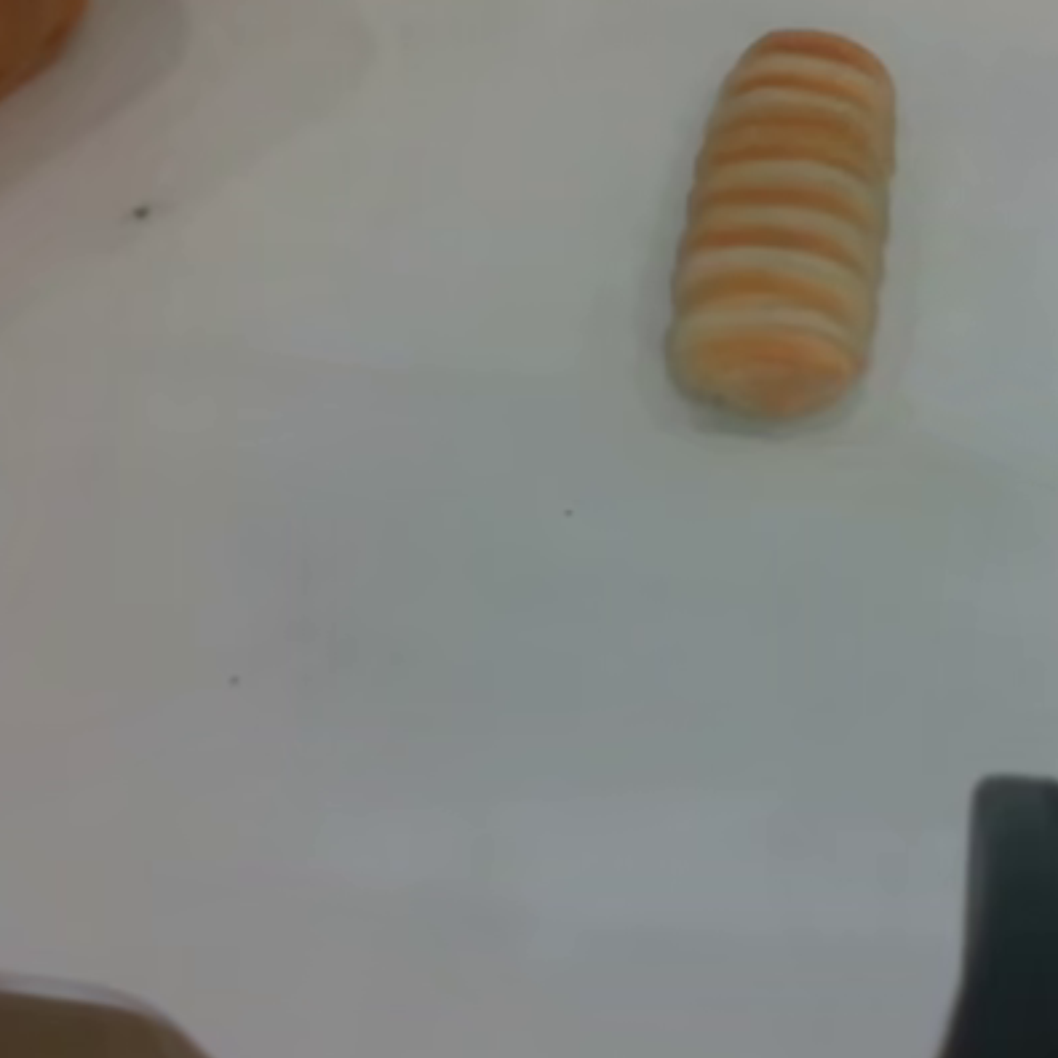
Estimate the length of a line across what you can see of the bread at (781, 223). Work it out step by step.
Actual size: about 6.2 cm
Endpoints: (690, 213), (886, 236)
Apparent size = sqrt((886 - 690)^2 + (236 - 213)^2) = 197 px
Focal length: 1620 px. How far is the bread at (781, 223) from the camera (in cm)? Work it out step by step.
Depth = focal length * actual size / apparent size = 1620 * 6.2 / 197 = 51.0 cm
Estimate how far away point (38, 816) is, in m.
0.43
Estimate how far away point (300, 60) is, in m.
0.57
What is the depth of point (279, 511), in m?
0.48
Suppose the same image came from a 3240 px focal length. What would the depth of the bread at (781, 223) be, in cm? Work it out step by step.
Depth = focal length * actual size / apparent size = 3240 * 6.2 / 197 = 102.0 cm
